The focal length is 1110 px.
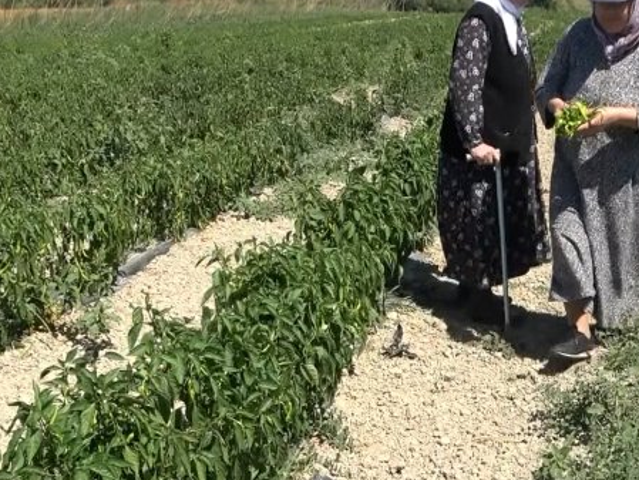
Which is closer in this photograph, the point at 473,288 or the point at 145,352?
the point at 145,352

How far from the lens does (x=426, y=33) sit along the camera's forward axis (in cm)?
2443

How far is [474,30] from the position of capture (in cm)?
547

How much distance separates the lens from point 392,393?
17.1 feet

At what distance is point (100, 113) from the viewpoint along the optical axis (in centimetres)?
1152

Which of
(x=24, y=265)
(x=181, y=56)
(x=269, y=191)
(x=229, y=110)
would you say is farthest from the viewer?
(x=181, y=56)

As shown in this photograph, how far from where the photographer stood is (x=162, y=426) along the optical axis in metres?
3.25

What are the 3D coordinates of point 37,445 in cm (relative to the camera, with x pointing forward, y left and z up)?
(309, 76, -56)

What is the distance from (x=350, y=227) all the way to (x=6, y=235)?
5.65ft

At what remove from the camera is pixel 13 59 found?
1724 cm

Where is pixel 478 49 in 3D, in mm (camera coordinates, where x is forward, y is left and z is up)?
(5486, -788, 942)

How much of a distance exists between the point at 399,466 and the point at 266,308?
873mm

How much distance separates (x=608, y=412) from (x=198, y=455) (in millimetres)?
2067

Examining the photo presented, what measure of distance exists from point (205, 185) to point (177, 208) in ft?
1.59

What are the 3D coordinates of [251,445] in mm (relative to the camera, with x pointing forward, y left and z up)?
(3423, 207, -628)

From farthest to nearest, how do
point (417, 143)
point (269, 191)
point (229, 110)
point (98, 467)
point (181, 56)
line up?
point (181, 56), point (229, 110), point (269, 191), point (417, 143), point (98, 467)

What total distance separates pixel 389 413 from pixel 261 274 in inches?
34.5

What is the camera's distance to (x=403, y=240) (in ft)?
21.8

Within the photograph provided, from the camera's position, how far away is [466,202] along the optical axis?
232 inches

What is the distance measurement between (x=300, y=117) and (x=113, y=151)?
279 centimetres

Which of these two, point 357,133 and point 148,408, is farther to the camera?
point 357,133

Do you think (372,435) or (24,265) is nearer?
(372,435)

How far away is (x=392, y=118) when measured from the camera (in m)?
14.8
